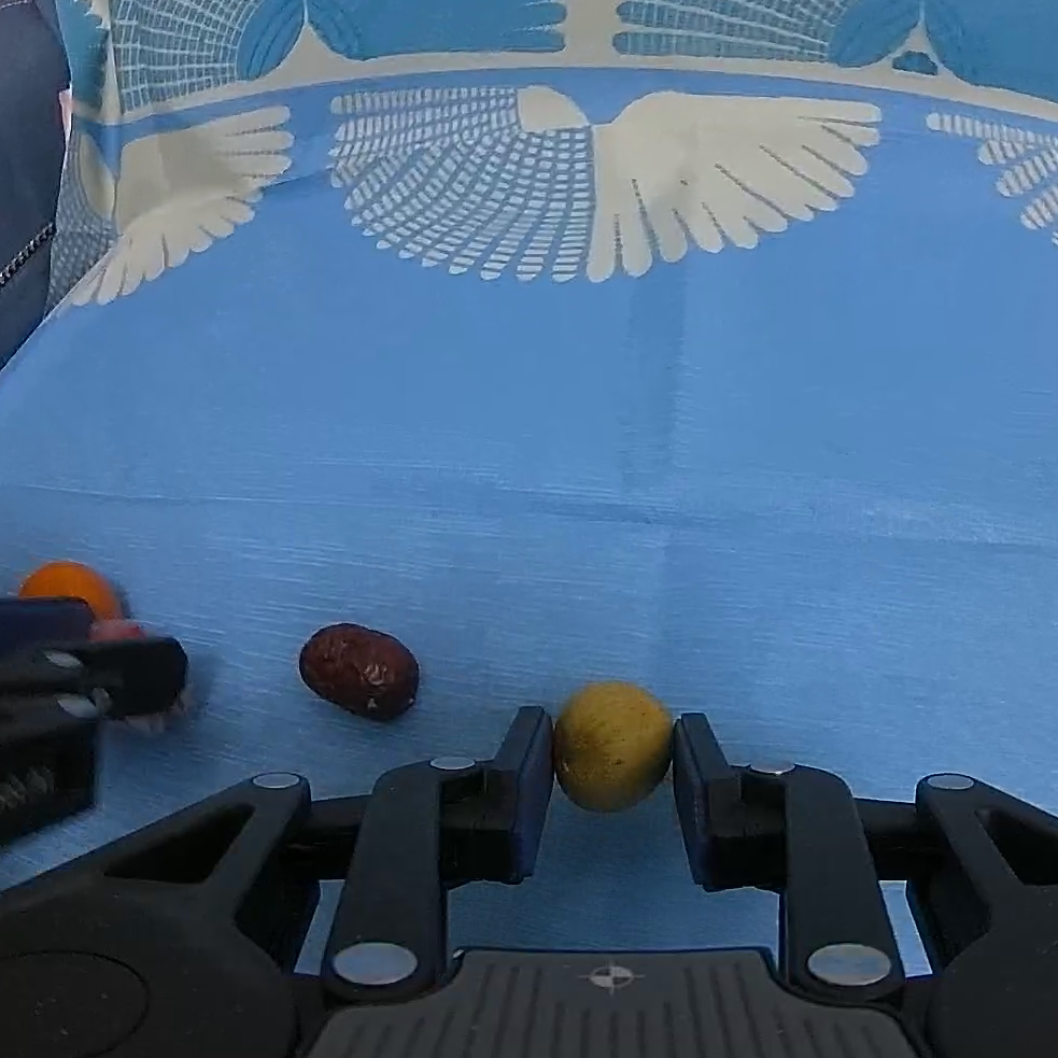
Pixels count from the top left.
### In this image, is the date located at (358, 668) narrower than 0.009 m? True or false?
false

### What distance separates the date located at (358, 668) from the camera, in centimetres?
It's roughly 19.0 cm from the lens.

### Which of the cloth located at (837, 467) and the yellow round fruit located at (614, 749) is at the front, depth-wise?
The yellow round fruit is in front.

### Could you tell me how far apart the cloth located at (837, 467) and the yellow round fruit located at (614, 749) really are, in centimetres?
Straight line: 12.3 cm.

